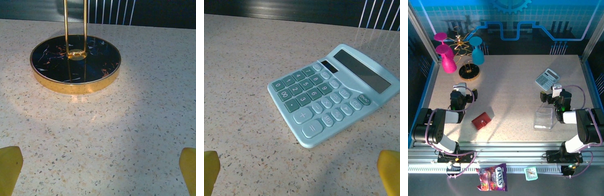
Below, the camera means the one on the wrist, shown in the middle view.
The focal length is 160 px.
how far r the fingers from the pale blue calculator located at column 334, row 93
132 mm
